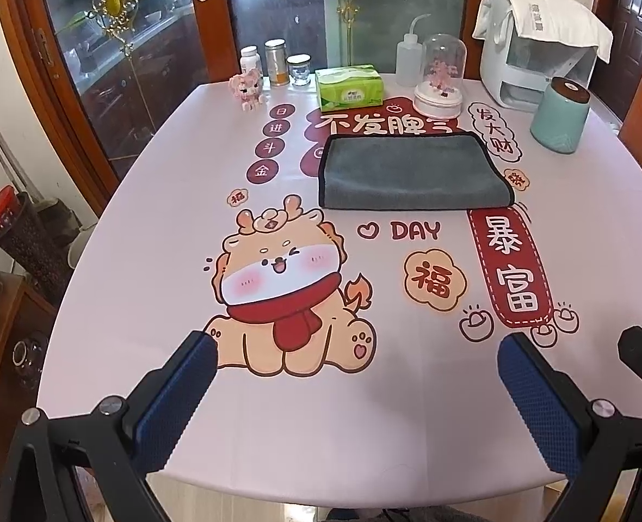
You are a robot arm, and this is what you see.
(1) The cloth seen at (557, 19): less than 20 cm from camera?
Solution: no
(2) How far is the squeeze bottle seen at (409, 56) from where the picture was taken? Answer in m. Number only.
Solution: 0.641
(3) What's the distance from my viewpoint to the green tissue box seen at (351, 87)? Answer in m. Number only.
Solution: 0.607
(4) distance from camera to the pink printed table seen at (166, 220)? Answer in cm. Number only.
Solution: 50.8
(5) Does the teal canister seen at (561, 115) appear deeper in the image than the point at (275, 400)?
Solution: yes
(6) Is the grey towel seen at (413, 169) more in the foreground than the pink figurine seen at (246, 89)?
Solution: yes
